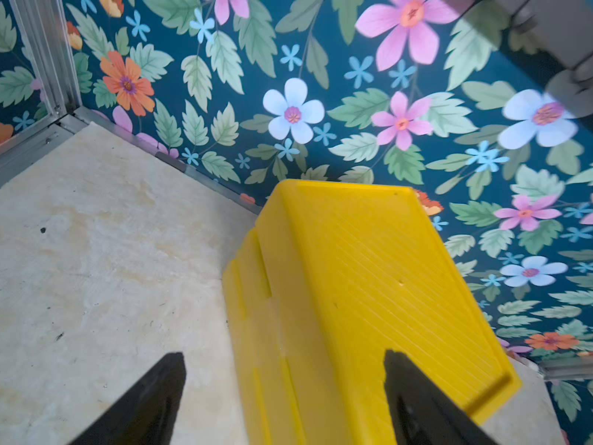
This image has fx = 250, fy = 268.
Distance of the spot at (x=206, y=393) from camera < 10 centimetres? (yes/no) no
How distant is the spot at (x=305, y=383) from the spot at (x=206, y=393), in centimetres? approx 18.4 centimetres
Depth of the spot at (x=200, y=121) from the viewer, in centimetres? Somewhere near 38.8 centimetres.
